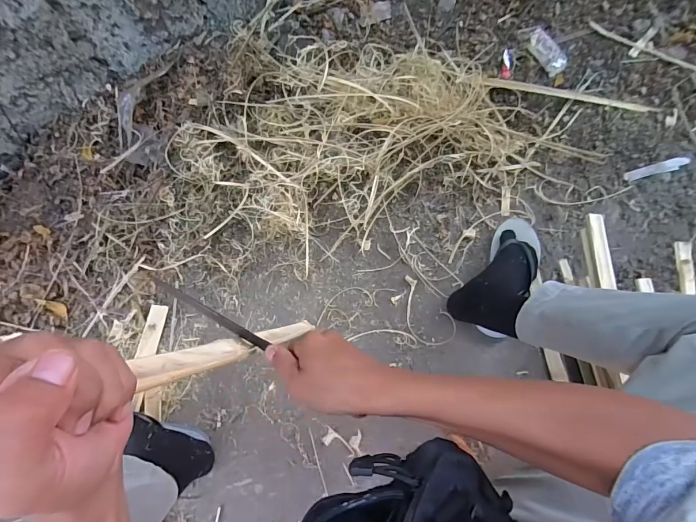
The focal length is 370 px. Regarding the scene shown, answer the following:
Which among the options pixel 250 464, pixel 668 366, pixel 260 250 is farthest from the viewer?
pixel 260 250

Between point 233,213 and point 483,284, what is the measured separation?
51.7 cm

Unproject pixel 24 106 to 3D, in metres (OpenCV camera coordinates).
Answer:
(-0.668, -0.318, 0.773)

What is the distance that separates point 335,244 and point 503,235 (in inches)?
13.92

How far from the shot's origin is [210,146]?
763 millimetres

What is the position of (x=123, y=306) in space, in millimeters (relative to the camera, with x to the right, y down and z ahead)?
(-465, 95, 775)

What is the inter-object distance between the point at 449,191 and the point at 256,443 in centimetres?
65.9

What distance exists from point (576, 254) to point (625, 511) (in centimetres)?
65.2

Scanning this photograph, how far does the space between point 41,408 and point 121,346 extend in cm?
70.1

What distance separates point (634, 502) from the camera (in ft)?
0.761

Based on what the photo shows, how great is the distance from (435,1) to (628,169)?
59.2cm

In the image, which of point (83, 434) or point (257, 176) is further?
point (257, 176)

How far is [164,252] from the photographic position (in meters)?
0.778

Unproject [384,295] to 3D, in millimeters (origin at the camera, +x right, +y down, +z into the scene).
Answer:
(77, 74, 790)

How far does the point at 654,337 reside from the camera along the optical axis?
0.433 metres

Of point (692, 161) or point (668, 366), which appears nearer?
point (668, 366)

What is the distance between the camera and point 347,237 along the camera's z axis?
0.824 m

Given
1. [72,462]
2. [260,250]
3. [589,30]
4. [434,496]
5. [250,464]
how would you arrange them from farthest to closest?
[589,30] > [260,250] > [250,464] > [434,496] > [72,462]

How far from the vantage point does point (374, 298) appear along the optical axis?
789mm

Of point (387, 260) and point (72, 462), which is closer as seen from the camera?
point (72, 462)

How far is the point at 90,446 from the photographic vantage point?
0.174 meters

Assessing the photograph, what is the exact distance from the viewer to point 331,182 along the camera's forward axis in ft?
2.656

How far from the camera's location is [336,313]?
0.780 metres
